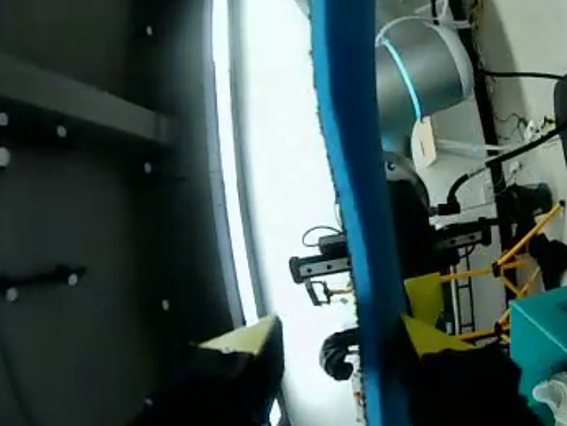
The distance from the camera to the spot at (234, 28) exceeds that to the spot at (559, 226) by 1.70 metres.
The camera sees the spot at (536, 227) at a depth of 1.90 metres.
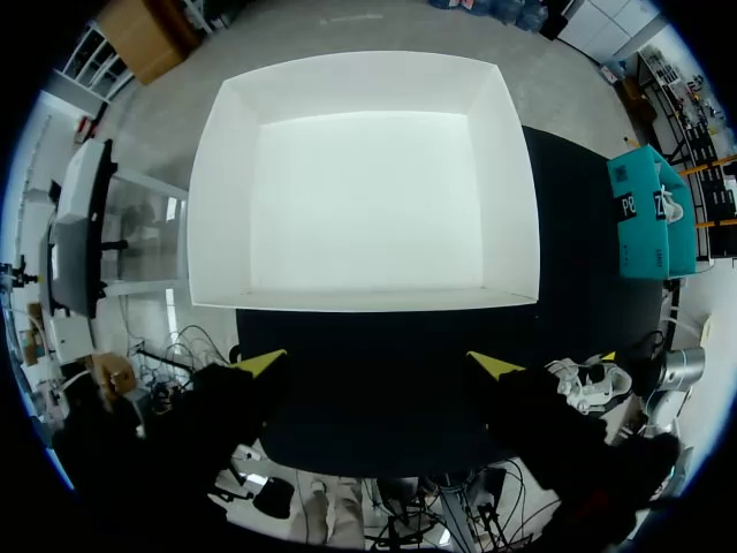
The camera sees the spot at (288, 116) at a depth of 0.34 metres.
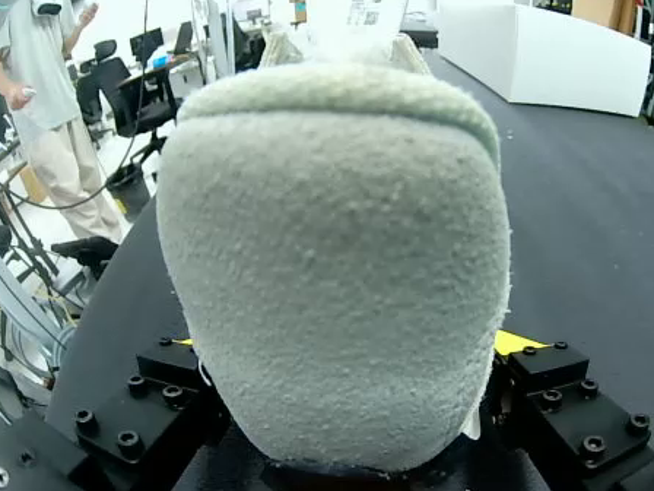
The camera sees the spot at (511, 465) at a depth of 0.08 metres.
